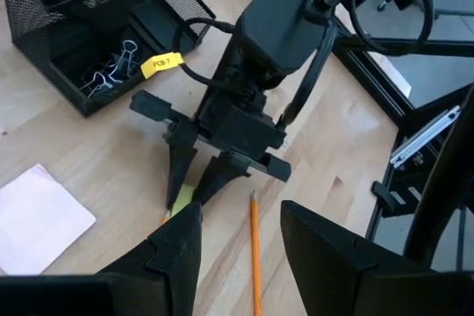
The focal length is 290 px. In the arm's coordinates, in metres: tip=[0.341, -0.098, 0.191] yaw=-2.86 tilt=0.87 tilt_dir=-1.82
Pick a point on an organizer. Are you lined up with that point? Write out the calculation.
Organizer: pixel (71, 33)
Going straight down, the gripper lands at: (116, 246)
Gap right in the picture ~ -0.075 m
Gap up in the picture ~ 0.199 m
Picture right, in the arm's axes = (cos(yaw), sin(yaw)) = (cos(-2.86), sin(-2.86)) = (-0.961, -0.278)
Picture up, in the arm's axes = (-sin(yaw), cos(yaw)) = (0.278, -0.961)
Move = gap right * picture right + gap up * picture up = -0.075 * (-0.961, -0.278) + 0.199 * (0.278, -0.961) = (0.127, -0.170) m
New position = tip + move = (0.341, -0.098) + (0.127, -0.170) = (0.468, -0.268) m
Length of the move = sqrt(0.127**2 + (-0.170)**2) = 0.212 m
Lined up (within 0.02 m)? 0.212 >= 0.02, so no
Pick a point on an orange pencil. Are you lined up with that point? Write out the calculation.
Orange pencil: pixel (254, 213)
Going straight down, the gripper lands at: (116, 246)
Gap right in the picture ~ 0.162 m
Gap up in the picture ~ 0.045 m
Picture right, in the arm's axes = (cos(yaw), sin(yaw)) = (cos(-2.86), sin(-2.86)) = (-0.961, -0.278)
Picture up, in the arm's axes = (-sin(yaw), cos(yaw)) = (0.278, -0.961)
Move = gap right * picture right + gap up * picture up = 0.162 * (-0.961, -0.278) + 0.045 * (0.278, -0.961) = (-0.143, -0.088) m
New position = tip + move = (0.341, -0.098) + (-0.143, -0.088) = (0.198, -0.186) m
Length of the move = sqrt((-0.143)**2 + (-0.088)**2) = 0.168 m
Lined up (within 0.02 m)? 0.168 >= 0.02, so no
